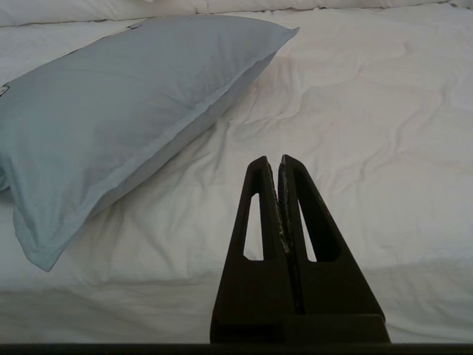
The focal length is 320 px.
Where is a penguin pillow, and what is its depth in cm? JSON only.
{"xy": [101, 113], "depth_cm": 35.7}
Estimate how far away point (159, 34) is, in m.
0.49
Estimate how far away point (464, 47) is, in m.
0.82
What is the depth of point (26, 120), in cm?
32.9
